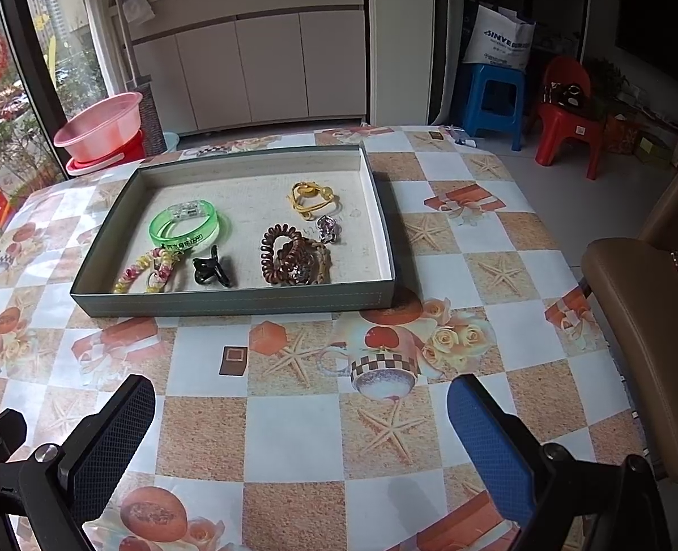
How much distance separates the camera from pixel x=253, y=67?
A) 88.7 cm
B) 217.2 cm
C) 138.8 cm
C
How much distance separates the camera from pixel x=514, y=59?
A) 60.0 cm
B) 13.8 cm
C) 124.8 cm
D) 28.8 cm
C
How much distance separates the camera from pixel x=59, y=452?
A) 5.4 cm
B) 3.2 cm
A
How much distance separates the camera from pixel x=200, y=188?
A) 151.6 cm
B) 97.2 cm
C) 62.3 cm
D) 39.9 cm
D
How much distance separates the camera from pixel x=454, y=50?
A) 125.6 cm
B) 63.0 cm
A
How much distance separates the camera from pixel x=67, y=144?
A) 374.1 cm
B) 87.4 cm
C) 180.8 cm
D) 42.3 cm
B
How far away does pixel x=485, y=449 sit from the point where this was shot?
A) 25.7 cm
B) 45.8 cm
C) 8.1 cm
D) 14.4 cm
C
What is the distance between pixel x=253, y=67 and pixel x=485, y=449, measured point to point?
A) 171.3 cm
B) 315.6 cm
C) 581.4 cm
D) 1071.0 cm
A
